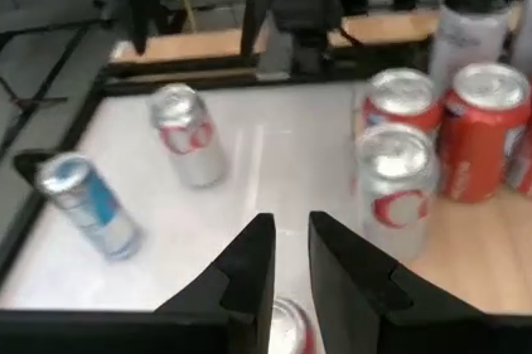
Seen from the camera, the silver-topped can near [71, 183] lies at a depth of 38.6 cm.
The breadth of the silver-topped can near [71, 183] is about 5.0 cm.
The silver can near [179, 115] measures 6.1 cm across.
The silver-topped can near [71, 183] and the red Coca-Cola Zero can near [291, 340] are 25.0 cm apart.
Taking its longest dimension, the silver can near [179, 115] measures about 13.6 cm.
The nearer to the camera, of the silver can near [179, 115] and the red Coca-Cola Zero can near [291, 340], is the red Coca-Cola Zero can.
